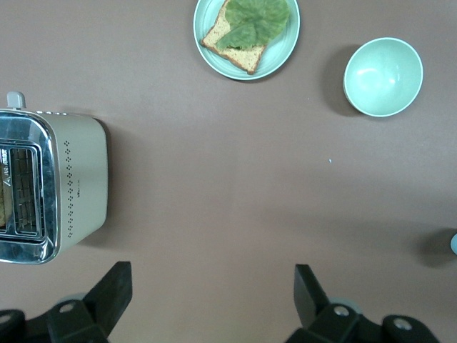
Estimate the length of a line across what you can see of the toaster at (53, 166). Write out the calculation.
Actual size ≈ 24.1 cm
Edges: (53, 112), (53, 257)
Size in the image = 257 − 112 = 145 px
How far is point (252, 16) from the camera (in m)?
0.50
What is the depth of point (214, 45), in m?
0.52
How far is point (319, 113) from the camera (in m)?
0.55
